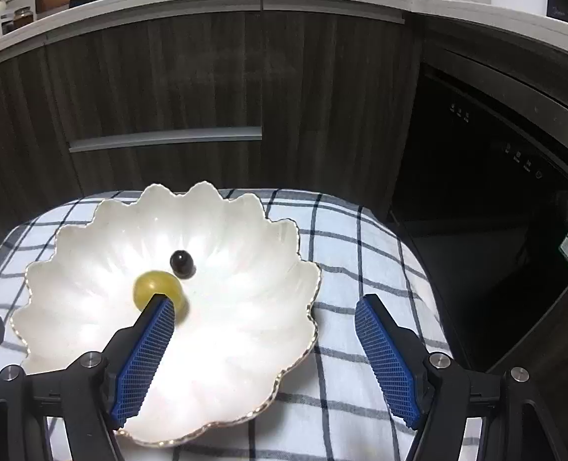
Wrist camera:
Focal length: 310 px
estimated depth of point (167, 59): 24.6 inches
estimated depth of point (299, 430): 8.2 inches
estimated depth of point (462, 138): 21.0 inches
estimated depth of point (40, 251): 13.0 inches
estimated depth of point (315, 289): 9.6 inches
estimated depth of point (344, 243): 14.6 inches
